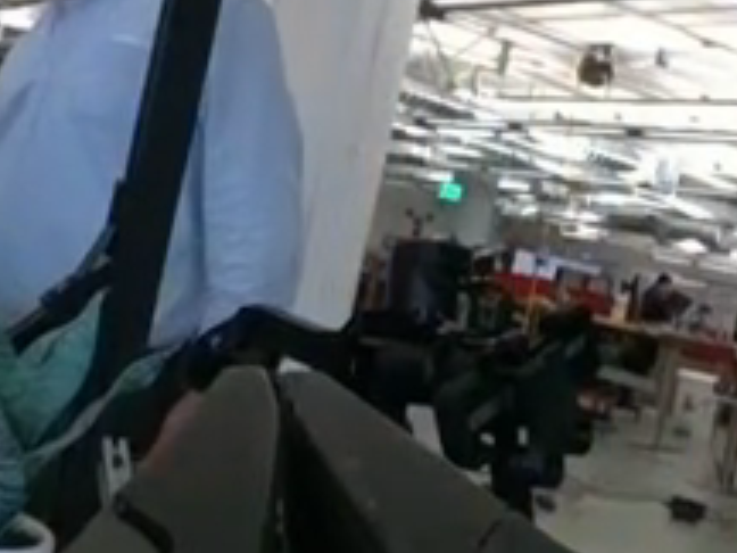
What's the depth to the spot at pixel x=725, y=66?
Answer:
498.0 cm from the camera.
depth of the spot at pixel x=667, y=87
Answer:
Its depth is about 500.2 cm.
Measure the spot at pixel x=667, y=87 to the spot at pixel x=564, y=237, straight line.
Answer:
My estimate is 77.5 cm.
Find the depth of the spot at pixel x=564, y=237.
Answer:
Approximately 516.0 cm.
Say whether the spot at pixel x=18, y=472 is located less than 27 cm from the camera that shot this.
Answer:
no
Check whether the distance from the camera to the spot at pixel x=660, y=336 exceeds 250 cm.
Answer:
yes
